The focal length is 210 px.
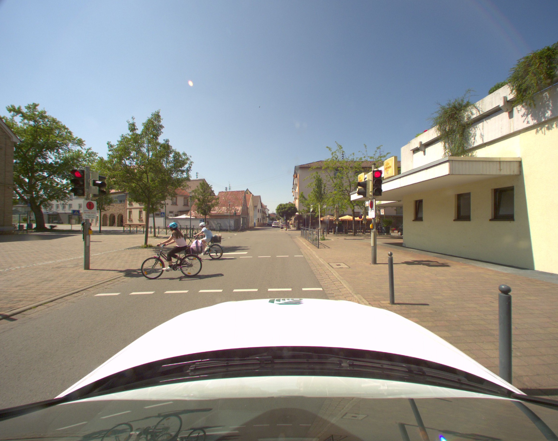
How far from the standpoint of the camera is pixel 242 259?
8071mm

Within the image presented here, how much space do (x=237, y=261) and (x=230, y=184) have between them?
37636 millimetres

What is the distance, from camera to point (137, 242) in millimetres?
16027

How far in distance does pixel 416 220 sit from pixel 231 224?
28.2 metres

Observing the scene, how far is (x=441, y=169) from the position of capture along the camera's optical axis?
6101mm

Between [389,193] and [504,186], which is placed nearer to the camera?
[504,186]

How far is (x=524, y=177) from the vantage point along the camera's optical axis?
19.1 feet

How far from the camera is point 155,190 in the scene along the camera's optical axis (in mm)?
12216

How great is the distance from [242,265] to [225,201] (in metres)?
35.9

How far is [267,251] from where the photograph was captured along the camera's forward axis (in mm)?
10236

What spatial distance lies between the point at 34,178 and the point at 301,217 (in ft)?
125

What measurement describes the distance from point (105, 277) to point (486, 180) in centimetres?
1199

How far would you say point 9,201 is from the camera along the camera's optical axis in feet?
70.7

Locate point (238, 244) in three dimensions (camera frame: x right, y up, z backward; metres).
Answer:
(-3.05, -1.74, -14.42)

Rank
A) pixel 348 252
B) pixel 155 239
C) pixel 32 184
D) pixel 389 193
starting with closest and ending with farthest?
pixel 348 252 → pixel 389 193 → pixel 155 239 → pixel 32 184

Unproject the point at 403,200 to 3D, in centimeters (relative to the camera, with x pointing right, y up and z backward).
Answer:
(644, 101, -1112)

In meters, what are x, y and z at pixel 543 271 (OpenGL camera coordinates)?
(6.61, -1.31, -5.30)

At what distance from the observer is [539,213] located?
18.0 feet

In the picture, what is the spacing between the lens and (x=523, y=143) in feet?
19.2

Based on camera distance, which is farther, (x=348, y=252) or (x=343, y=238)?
(x=343, y=238)

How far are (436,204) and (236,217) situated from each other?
33051 mm

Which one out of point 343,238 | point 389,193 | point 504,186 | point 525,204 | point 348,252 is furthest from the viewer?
point 343,238

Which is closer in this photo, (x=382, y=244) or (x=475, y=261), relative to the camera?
(x=475, y=261)
